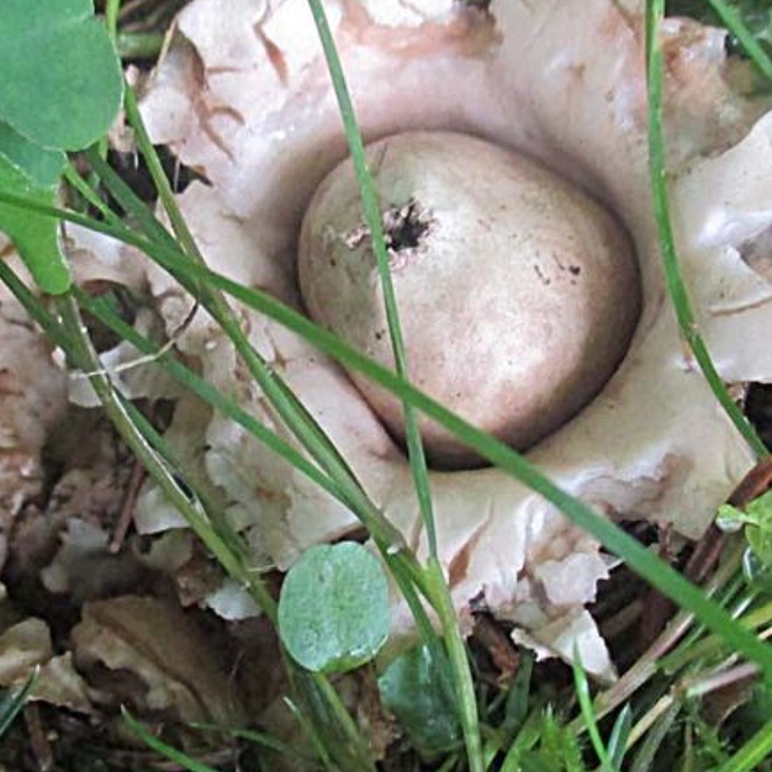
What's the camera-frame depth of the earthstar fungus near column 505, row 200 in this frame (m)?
0.17 meters.
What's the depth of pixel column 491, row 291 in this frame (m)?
0.17 meters.
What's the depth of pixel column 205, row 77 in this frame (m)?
0.18 meters.
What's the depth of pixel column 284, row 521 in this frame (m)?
0.17 meters.
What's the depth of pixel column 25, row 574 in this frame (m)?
0.19 meters.
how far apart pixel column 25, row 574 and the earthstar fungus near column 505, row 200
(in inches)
3 inches.
